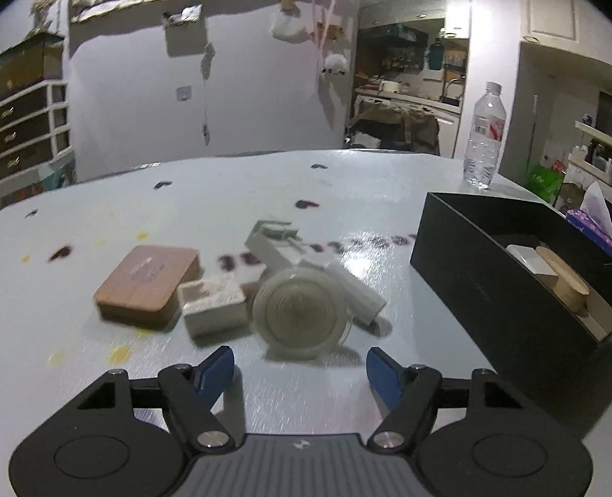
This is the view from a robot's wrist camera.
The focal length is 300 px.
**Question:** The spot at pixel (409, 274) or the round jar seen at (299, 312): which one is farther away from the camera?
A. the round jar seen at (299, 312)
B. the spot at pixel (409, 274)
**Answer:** B.

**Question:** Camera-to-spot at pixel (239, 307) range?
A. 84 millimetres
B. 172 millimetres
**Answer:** B.

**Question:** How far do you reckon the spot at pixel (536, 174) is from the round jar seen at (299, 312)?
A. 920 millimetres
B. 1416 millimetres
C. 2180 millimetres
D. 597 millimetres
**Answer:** C.

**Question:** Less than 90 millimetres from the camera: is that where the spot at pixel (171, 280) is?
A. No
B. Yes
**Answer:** A.

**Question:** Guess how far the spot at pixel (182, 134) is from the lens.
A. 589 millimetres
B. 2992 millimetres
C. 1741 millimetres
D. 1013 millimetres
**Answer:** D.

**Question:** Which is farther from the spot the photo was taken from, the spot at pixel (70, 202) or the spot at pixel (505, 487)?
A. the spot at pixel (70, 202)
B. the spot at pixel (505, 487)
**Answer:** A.

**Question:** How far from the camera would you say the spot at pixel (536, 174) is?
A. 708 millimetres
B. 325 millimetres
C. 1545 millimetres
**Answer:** C.

